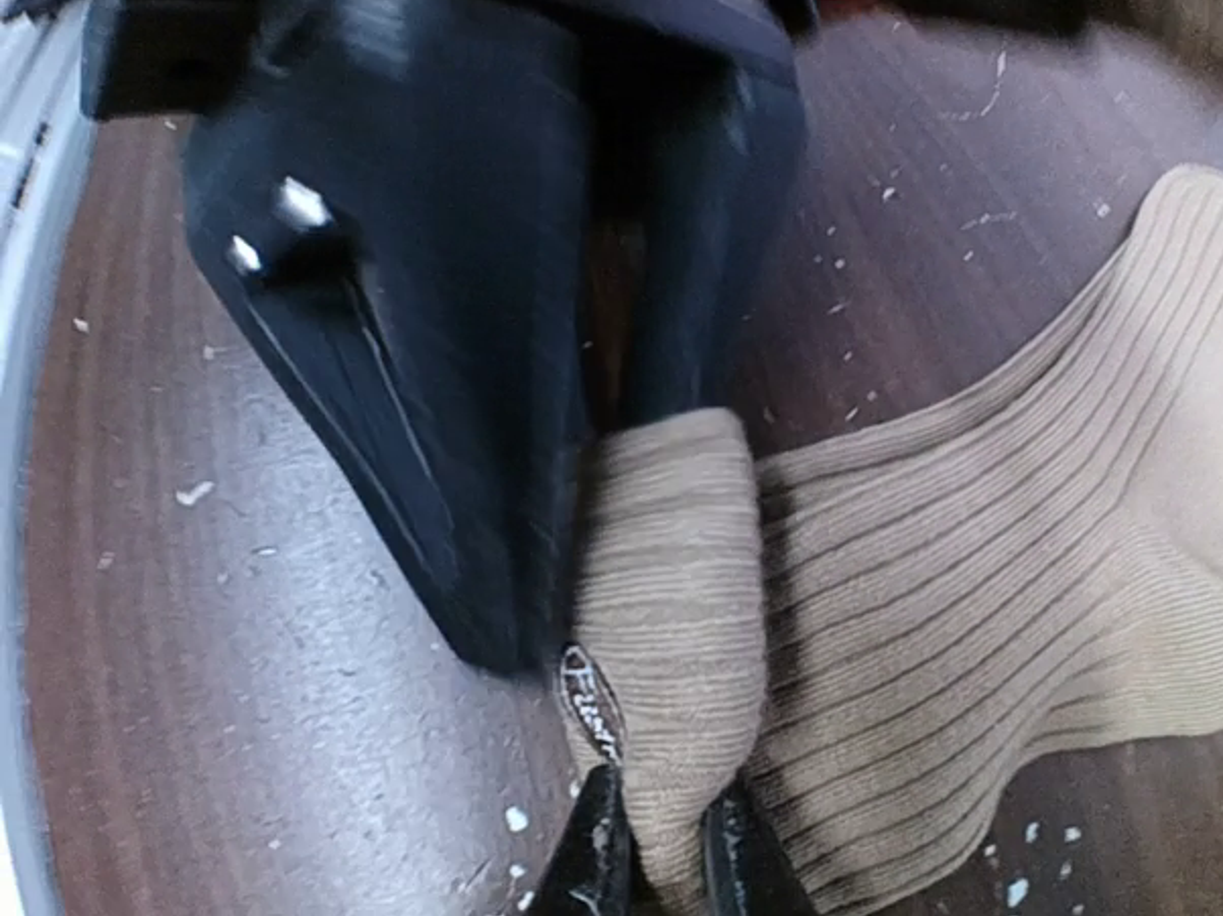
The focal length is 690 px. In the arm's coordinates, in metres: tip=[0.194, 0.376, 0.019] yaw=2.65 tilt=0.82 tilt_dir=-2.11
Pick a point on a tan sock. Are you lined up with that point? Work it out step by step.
Tan sock: at (1012, 571)
Spot straight below the gripper: (670, 797)
Offset right in the picture ~ 0.066 m
Offset up in the picture ~ 0.034 m
Picture right, in the arm's axes = (cos(yaw), sin(yaw)) = (cos(2.65), sin(2.65)) = (-0.882, 0.472)
Picture up, in the arm's axes = (-sin(yaw), cos(yaw)) = (-0.472, -0.882)
Move = offset right * picture right + offset up * picture up = 0.066 * (-0.882, 0.472) + 0.034 * (-0.472, -0.882) = (-0.074, 0.001) m
Target = tip + move = (0.194, 0.376) + (-0.074, 0.001) = (0.120, 0.377) m
Length of the move = sqrt((-0.074)**2 + 0.001**2) = 0.074 m
Lined up (within 0.02 m)? 0.074 >= 0.02, so no
